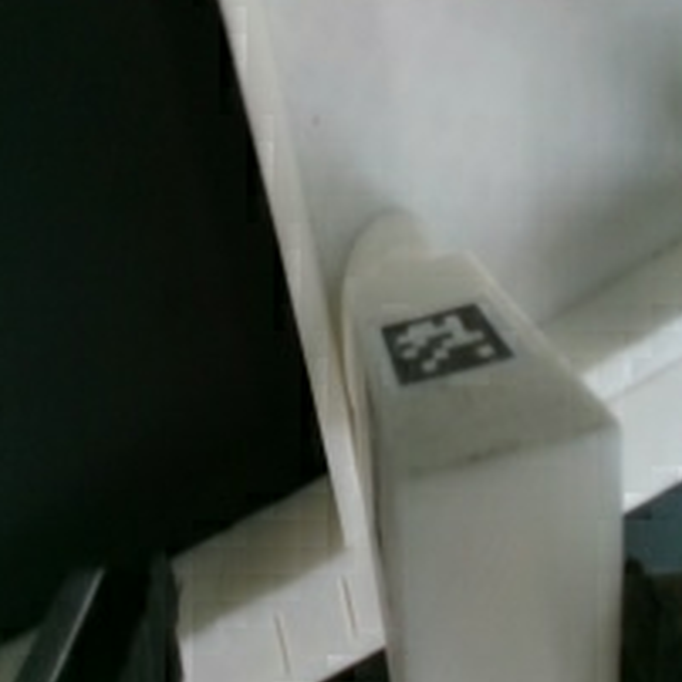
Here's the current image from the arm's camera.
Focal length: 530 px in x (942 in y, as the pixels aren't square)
foreground pick, the surface at x=406, y=616 vs the surface at x=460, y=207: The surface at x=406, y=616
the surface at x=177, y=143 camera distance: 15.7 centimetres
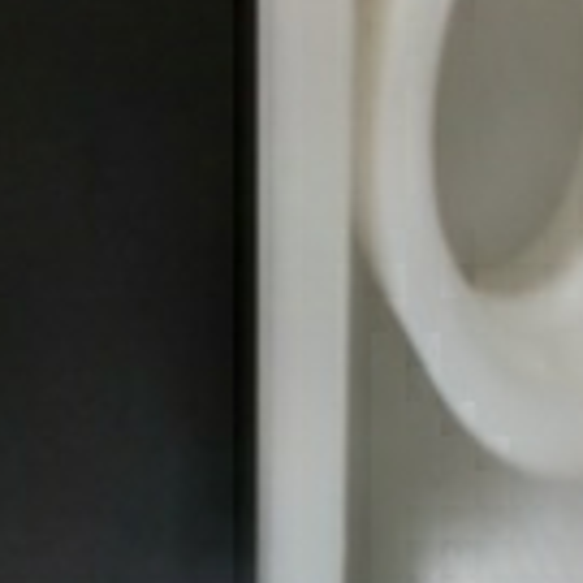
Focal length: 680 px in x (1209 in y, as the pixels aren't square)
the surface at x=2, y=192 camera distance: 8.7 centimetres
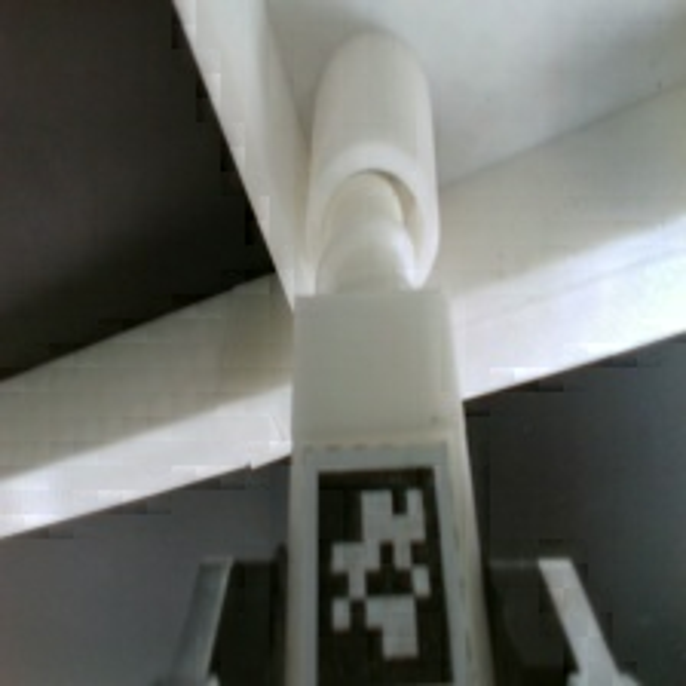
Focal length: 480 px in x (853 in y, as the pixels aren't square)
the surface at x=561, y=35 camera distance: 12.5 centimetres
